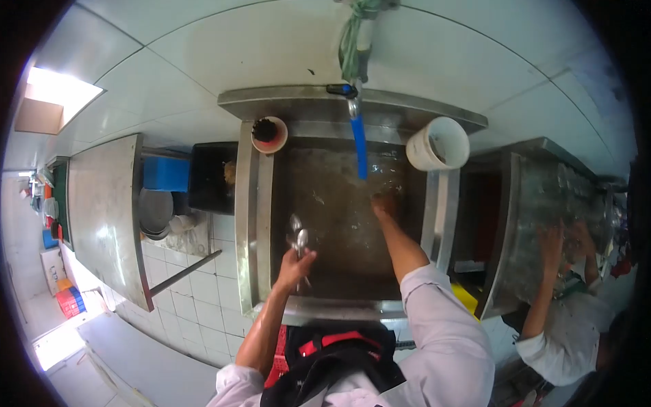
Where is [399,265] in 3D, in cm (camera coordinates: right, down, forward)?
(17.4, 14.7, 46.1)

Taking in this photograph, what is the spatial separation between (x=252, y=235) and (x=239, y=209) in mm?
77

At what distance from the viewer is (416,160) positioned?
0.460 meters

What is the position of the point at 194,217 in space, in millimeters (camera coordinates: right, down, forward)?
(-808, 81, 1119)

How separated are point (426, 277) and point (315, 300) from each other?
1.077 ft

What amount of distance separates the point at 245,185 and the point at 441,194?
20.14 inches

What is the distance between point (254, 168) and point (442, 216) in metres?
0.507

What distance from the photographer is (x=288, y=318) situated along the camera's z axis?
531 millimetres

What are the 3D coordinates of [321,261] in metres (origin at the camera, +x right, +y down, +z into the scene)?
(-0.015, 0.213, 0.753)

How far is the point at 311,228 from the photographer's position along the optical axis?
0.741 metres

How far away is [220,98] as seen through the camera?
1.187 ft

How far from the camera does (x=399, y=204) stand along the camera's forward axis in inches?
26.41

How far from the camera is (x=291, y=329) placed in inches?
21.04

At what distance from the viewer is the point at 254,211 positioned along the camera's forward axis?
20.43 inches

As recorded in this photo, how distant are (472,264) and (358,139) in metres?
0.889

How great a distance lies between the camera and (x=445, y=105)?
0.345 m

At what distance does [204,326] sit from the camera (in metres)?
1.400

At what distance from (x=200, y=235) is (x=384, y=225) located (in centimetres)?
118.3

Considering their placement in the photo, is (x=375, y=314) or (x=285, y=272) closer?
(x=285, y=272)
